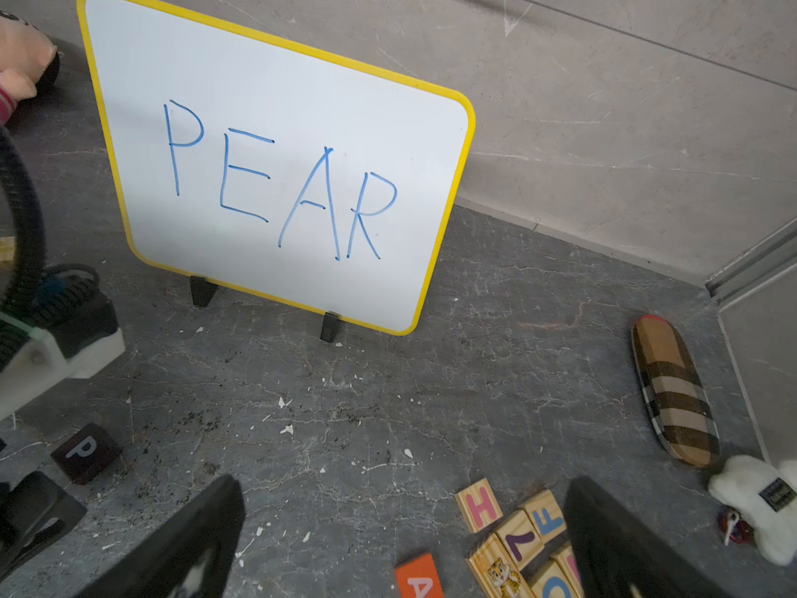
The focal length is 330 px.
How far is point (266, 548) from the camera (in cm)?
25.7
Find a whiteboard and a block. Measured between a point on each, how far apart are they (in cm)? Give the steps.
Whiteboard: at (281, 170), depth ≈ 28.1 cm
Block: at (418, 577), depth ≈ 25.3 cm
Gap across the image ≈ 31.8 cm
Depth gap = 28.1 - 25.3 = 2.8 cm
Total distance = sqrt(gap across the image^2 + depth gap^2) = sqrt(31.8^2 + 2.8^2) = 31.9 cm
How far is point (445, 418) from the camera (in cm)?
33.4
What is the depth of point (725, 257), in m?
0.510
